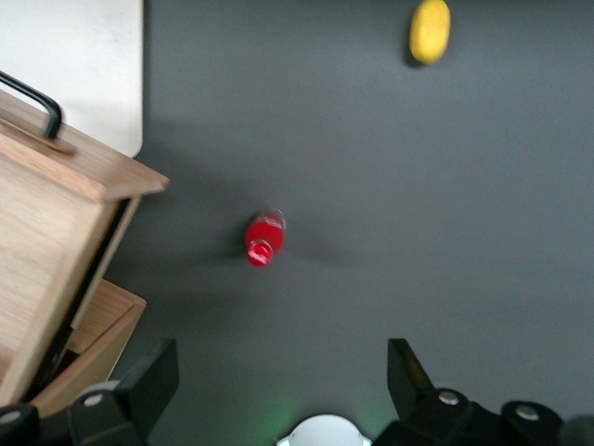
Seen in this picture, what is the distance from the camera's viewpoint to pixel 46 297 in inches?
12.47

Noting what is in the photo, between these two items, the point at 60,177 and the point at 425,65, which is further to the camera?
the point at 425,65

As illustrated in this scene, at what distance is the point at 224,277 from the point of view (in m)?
0.628

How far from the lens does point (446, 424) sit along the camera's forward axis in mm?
85

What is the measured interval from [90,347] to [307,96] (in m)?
0.476

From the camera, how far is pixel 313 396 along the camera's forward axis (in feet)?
2.263

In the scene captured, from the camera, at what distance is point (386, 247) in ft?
2.066

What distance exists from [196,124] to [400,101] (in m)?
0.330

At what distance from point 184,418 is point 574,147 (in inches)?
34.08

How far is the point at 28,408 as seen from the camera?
9.5 cm

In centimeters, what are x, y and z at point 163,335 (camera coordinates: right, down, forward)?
(-25.0, 20.5, 64.8)

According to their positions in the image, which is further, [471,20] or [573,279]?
[573,279]

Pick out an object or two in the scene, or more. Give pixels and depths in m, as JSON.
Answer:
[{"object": "drawer", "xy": [46, 233], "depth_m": 0.371}]

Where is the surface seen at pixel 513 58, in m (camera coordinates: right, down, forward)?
(0.341, -0.265, 0.568)

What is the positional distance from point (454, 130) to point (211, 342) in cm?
56.4

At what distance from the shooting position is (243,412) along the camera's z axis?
27.20 inches

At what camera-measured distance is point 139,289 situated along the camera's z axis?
62.7cm

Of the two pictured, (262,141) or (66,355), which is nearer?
(66,355)
